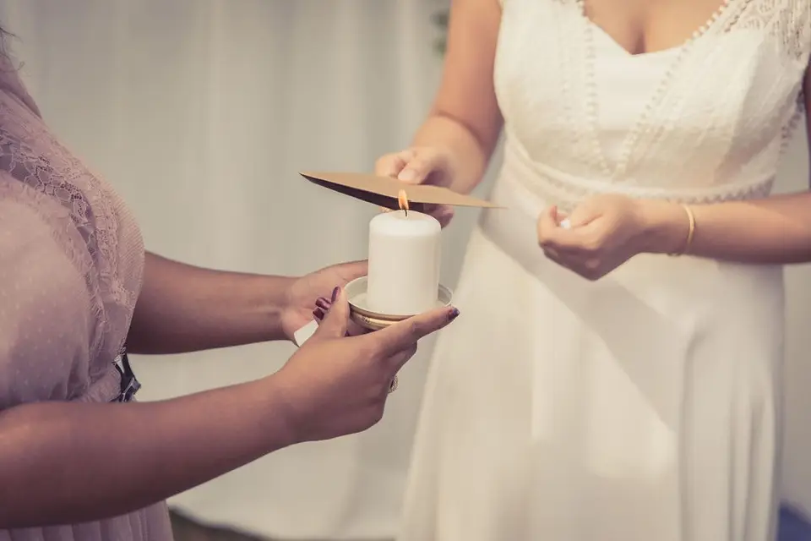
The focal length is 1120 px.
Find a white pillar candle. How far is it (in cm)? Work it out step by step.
Pixel: (403, 263)
Edges: (399, 314), (407, 210)
Span in the image = √((407 - 399)² + (314 - 210)²) = 104 px
Real span ≈ 8.7 cm
Distance from the camera = focal length · real span / span in the image = 1120 · 8.7 / 104 = 93.7 cm
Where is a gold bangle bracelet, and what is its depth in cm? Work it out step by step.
Pixel: (688, 232)
Edges: (683, 254), (691, 209)
Span in the image = √((691 - 683)² + (254 - 209)²) = 46 px
Real span ≈ 4.7 cm
Distance from the camera = focal length · real span / span in the image = 1120 · 4.7 / 46 = 114.4 cm
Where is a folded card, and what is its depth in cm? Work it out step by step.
Pixel: (391, 190)
Edges: (300, 173), (498, 207)
Span in the image = √((498 - 300)² + (207 - 173)²) = 201 px
Real span ≈ 17.1 cm
Distance from the camera = focal length · real span / span in the image = 1120 · 17.1 / 201 = 95.3 cm
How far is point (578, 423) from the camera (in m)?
1.197
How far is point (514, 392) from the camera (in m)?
1.229
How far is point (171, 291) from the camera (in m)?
1.114
